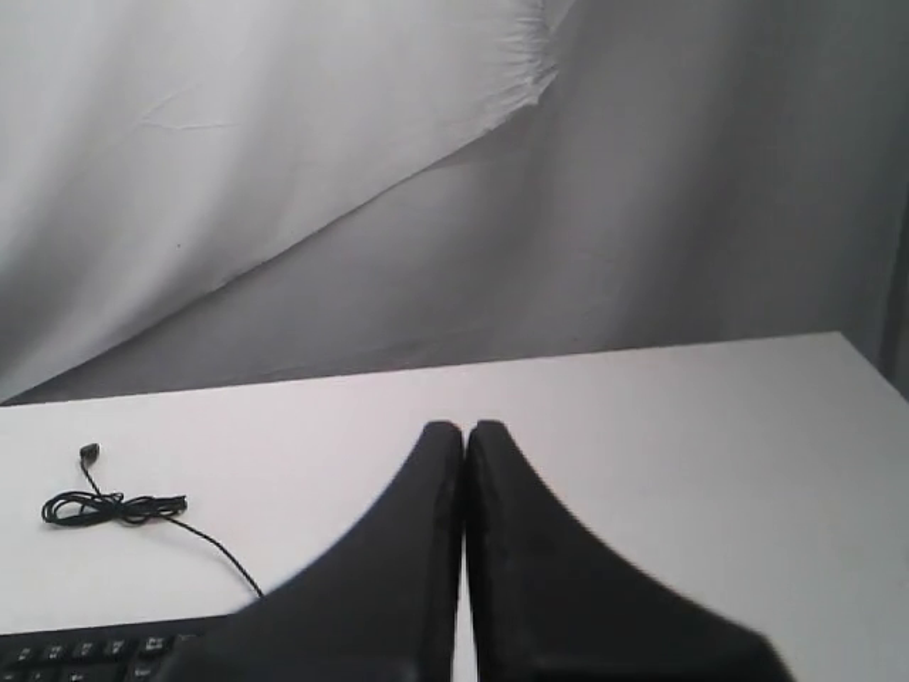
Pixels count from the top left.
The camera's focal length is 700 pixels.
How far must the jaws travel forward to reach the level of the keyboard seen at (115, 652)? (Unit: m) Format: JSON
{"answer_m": 0.217}
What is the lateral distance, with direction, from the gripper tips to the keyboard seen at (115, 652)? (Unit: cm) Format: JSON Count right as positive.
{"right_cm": -19.5}
